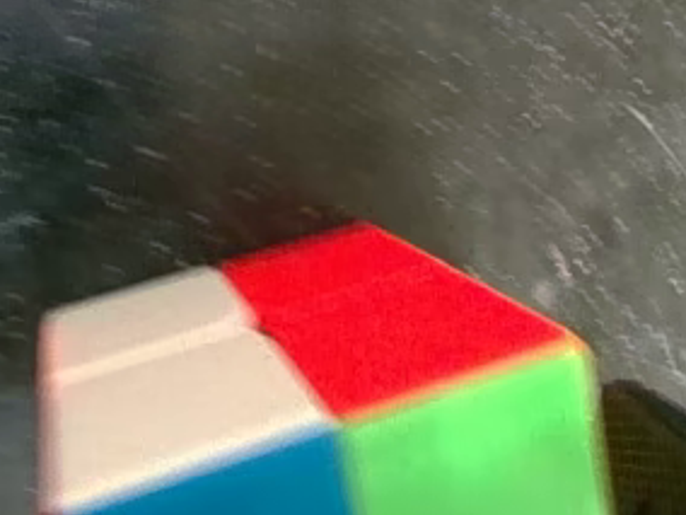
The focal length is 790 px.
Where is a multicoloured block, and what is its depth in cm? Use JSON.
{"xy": [322, 414], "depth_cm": 7.4}
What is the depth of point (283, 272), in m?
0.111
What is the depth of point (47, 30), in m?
0.110
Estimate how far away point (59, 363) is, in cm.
9.5
